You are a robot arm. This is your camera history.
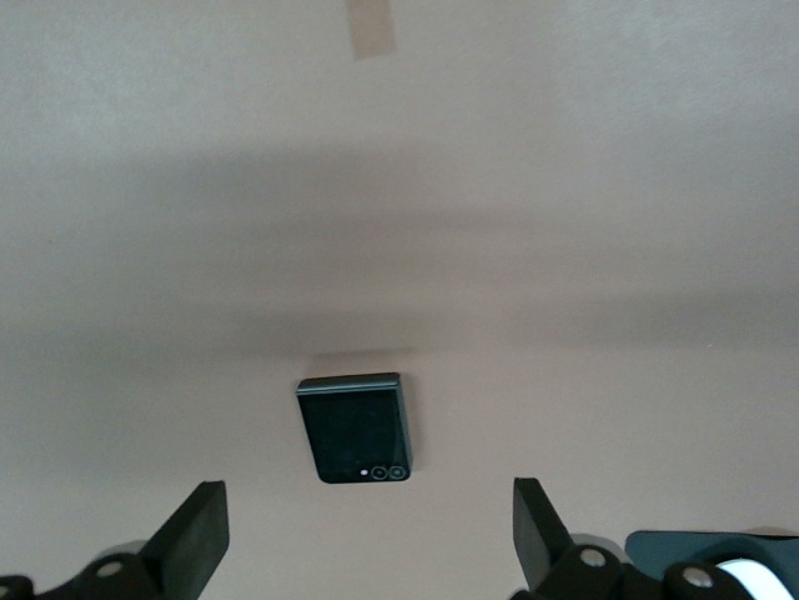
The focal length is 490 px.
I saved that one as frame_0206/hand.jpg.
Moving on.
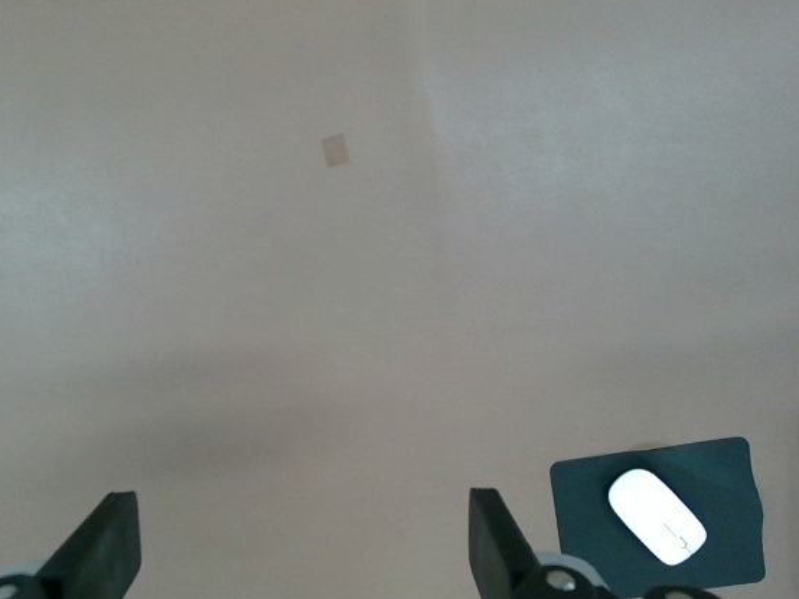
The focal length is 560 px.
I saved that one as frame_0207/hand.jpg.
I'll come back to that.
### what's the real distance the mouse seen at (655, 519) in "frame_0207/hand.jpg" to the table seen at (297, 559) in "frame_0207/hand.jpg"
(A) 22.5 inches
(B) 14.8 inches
B

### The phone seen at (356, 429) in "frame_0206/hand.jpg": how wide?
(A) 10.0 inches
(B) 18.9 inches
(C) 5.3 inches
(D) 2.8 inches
D

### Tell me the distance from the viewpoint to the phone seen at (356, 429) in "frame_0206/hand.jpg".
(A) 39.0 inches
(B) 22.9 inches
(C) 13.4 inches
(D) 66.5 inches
C

